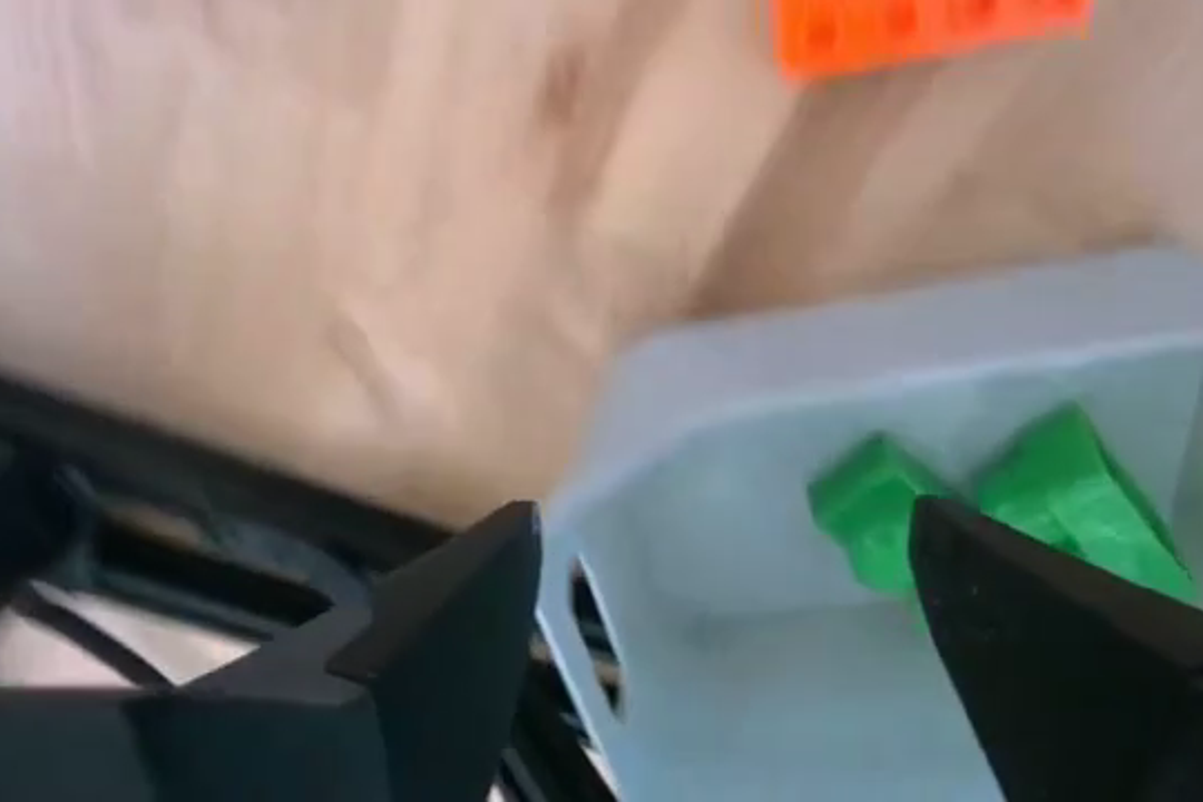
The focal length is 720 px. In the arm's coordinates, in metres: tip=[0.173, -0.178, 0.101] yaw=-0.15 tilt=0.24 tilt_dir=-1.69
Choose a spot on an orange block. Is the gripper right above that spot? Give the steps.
Orange block: at (843, 36)
Spot straight below the gripper: (693, 255)
Gap right in the image ≈ 0.030 m
Gap up in the image ≈ 0.058 m
Image right, in the arm's axes = (cos(yaw), sin(yaw)) = (cos(-0.15), sin(-0.15)) = (0.989, -0.149)
Image up, in the arm's axes = (-sin(yaw), cos(yaw)) = (0.149, 0.989)
Move = gap right × image right + gap up × image up = 0.030 × (0.989, -0.149) + 0.058 × (0.149, 0.989) = (0.038, 0.053) m
Target = tip + move = (0.173, -0.178) + (0.038, 0.053) = (0.211, -0.125) m
Length of the move = √(0.038² + 0.053²) = 0.065 m
Lined up (within 0.02 m)? 0.065 ≥ 0.02, so no
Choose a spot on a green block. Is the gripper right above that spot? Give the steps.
Green block: at (867, 488)
Spot straight below the gripper: (693, 255)
Gap right in the image ≈ 0.053 m
Gap up in the image ≈ -0.064 m
Image right, in the arm's axes = (cos(yaw), sin(yaw)) = (cos(-0.15), sin(-0.15)) = (0.989, -0.149)
Image up, in the arm's axes = (-sin(yaw), cos(yaw)) = (0.149, 0.989)
Move = gap right × image right + gap up × image up = 0.053 × (0.989, -0.149) + (-0.064) × (0.149, 0.989) = (0.043, -0.071) m
Target = tip + move = (0.173, -0.178) + (0.043, -0.071) = (0.216, -0.249) m
Length of the move = √(0.043² + (-0.071)²) = 0.083 m
Lined up (within 0.02 m)? 0.083 ≥ 0.02, so no
